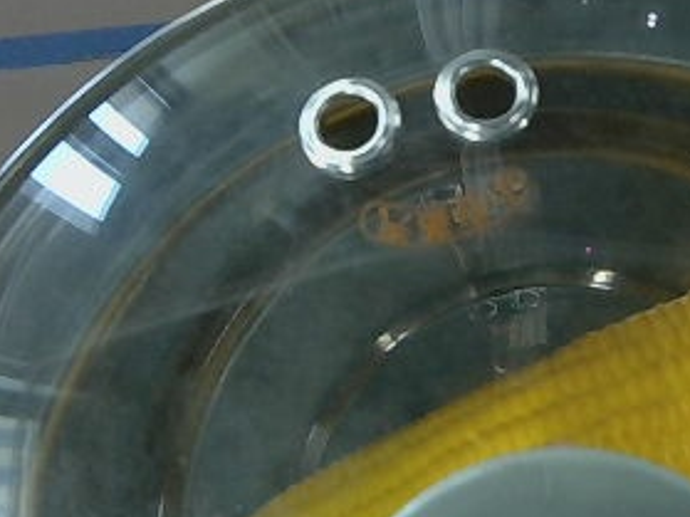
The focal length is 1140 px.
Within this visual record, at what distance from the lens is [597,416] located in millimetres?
231

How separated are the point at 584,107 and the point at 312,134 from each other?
55 mm

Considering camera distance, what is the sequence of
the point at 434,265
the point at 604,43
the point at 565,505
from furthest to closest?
the point at 434,265, the point at 604,43, the point at 565,505

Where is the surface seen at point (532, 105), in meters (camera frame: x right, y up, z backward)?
(0.037, 0.030, -0.223)

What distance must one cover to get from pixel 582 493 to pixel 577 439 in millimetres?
79

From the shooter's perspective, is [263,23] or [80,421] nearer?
[263,23]

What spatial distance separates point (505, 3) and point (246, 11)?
0.158ft

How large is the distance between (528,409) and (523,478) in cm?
8.3

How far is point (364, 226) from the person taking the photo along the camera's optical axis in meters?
0.26

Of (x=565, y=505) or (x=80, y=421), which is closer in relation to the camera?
(x=565, y=505)

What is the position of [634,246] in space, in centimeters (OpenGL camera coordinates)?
(6.7, 0.3, -26.1)

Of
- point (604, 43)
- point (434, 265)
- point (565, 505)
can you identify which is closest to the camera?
point (565, 505)

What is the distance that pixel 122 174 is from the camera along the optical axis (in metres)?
0.22

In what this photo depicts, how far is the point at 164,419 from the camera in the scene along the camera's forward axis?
0.826 feet

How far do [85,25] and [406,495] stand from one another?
0.611 ft

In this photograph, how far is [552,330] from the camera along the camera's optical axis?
282mm

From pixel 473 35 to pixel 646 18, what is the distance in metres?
0.03

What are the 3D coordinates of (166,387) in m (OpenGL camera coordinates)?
(-0.037, -0.027, -0.249)

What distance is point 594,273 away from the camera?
27.0 cm

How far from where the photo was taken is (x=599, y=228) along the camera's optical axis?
0.850 feet

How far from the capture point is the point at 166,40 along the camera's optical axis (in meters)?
0.21

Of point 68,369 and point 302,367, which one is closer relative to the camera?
point 68,369

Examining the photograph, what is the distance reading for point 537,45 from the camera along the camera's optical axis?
0.21m
